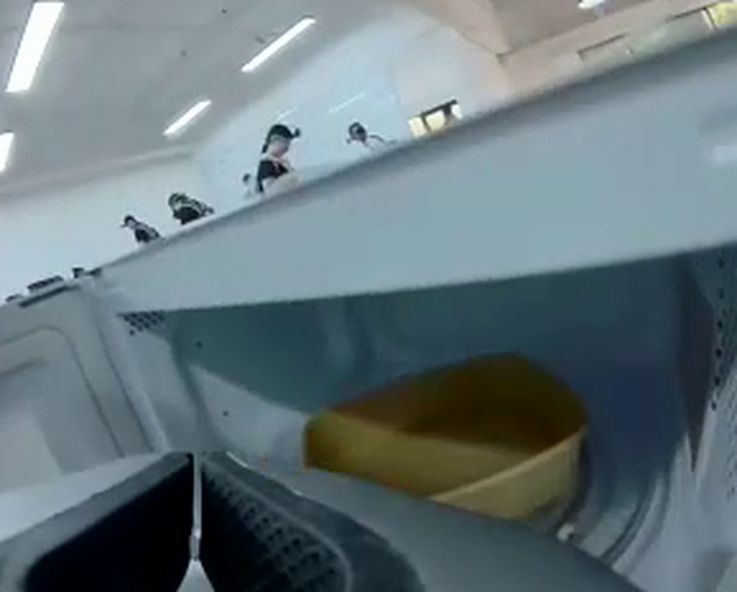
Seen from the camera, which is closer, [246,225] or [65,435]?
[246,225]

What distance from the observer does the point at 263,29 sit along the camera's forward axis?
419.3cm

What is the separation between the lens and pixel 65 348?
0.592 ft

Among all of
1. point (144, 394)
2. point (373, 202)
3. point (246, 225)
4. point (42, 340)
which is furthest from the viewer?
point (144, 394)

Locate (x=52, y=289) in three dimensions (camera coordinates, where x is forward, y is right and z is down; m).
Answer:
(0.176, -0.183, -0.001)

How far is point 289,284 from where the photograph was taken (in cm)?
12.0

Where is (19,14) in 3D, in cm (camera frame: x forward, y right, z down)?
(180.5, -266.0, -243.5)

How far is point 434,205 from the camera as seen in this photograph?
90 millimetres

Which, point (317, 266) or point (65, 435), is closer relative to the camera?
point (317, 266)

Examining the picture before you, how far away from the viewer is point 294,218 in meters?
0.108

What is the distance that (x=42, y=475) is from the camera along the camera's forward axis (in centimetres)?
16.9

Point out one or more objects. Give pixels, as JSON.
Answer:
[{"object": "open microwave", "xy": [715, 167]}]

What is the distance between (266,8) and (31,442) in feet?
16.985

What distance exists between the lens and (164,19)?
3.108 m

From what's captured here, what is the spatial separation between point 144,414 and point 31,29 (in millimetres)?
2904

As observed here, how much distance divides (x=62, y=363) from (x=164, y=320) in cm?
7.5

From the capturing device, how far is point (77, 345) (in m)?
0.187
